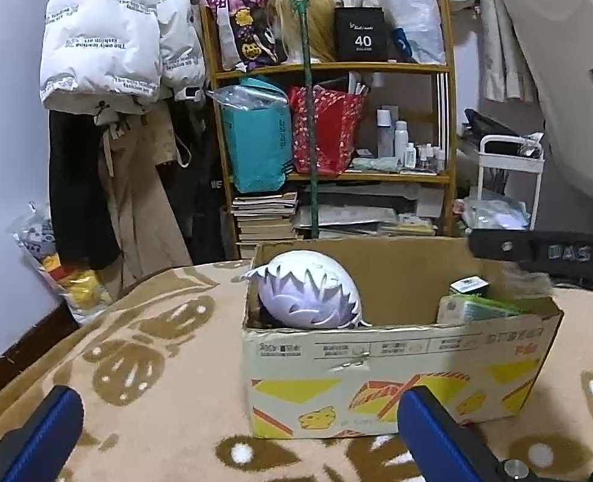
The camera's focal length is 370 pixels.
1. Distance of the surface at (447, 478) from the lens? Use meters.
0.073 meters
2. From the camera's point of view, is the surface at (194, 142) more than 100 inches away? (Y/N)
N
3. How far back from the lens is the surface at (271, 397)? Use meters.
0.243 meters
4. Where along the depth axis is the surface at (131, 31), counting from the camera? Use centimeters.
68.3 centimeters
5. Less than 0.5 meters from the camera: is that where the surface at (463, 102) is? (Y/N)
N
